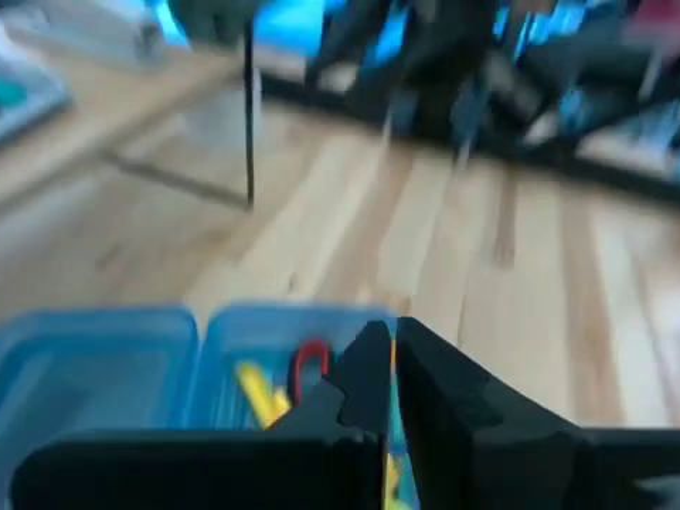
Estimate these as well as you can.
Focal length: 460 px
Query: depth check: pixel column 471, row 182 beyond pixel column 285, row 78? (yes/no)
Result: no
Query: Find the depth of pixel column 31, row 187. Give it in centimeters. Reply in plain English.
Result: From the viewpoint of this photo, pixel column 31, row 187 is 23.3 centimeters away.
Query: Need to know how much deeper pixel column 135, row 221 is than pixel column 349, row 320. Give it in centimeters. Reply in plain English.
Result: Relative to the camera, pixel column 135, row 221 is deeper than pixel column 349, row 320 by 8.4 centimeters.
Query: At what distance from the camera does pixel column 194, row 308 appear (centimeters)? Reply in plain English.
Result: Pixel column 194, row 308 sits 36.8 centimeters from the camera.
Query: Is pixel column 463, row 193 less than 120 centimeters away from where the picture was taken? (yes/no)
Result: yes
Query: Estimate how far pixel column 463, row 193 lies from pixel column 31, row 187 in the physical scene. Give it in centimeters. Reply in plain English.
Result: Pixel column 31, row 187 and pixel column 463, row 193 sit about 43.8 centimeters from each other.
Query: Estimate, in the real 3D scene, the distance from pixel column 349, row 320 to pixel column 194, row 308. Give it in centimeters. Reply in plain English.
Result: The 3D distance between pixel column 349, row 320 and pixel column 194, row 308 comes to 12.4 centimeters.
